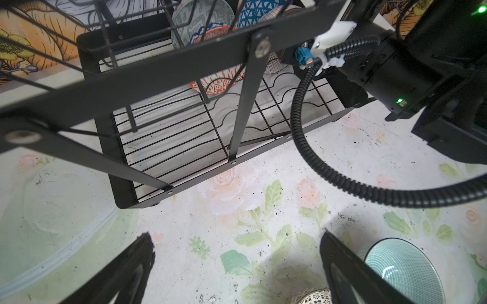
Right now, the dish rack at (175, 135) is 25 centimeters from the gripper tips.
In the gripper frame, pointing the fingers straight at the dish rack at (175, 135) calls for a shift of 11 centimeters left and 3 centimeters down.
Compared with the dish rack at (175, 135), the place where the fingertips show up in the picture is lower.
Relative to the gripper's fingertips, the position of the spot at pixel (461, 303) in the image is lower.
